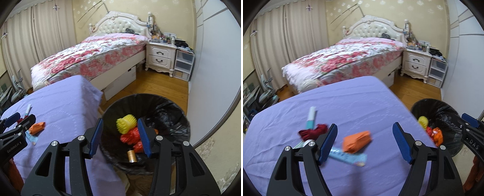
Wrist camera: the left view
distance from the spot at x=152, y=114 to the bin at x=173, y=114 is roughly 3.4 inches
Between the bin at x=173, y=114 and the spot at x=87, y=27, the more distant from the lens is the spot at x=87, y=27.
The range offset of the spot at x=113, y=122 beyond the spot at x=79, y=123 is 5.0 inches.
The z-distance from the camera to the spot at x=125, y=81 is 50.8 inches.
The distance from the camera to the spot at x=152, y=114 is 13.8 inches.
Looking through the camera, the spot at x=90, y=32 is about 87.4 inches away.
